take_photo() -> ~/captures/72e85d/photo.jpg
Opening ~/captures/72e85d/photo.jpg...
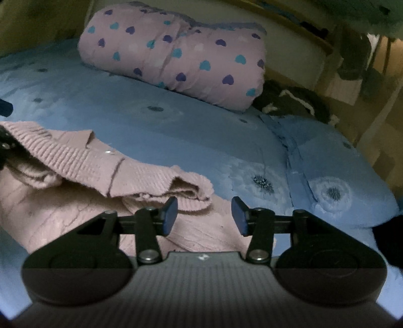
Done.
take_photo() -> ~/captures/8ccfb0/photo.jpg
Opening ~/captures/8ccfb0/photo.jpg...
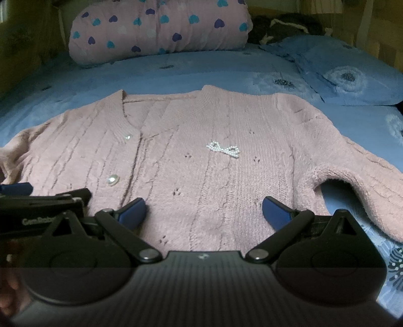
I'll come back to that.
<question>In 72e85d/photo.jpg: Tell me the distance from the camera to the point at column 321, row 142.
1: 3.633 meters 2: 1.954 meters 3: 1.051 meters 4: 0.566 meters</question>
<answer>4</answer>
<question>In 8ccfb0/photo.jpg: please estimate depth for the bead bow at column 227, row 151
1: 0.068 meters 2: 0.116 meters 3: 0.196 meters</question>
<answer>3</answer>
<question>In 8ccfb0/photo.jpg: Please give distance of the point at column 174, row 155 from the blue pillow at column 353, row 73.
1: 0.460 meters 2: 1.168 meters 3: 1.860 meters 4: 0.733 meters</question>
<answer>1</answer>
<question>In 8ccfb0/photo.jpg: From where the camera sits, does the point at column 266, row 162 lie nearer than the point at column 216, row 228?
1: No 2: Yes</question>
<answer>1</answer>
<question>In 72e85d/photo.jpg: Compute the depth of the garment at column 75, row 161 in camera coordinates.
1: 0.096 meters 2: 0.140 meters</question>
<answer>2</answer>
